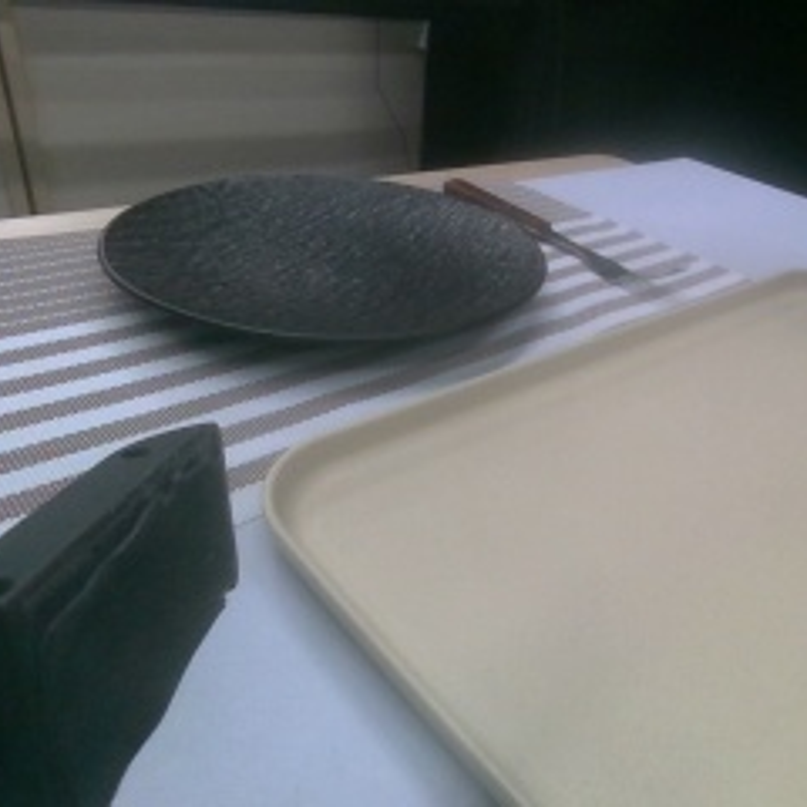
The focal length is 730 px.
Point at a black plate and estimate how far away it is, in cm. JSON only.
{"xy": [331, 260], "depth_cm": 37.9}
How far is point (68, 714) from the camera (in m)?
0.059
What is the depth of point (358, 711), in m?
0.173
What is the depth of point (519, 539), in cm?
22.7
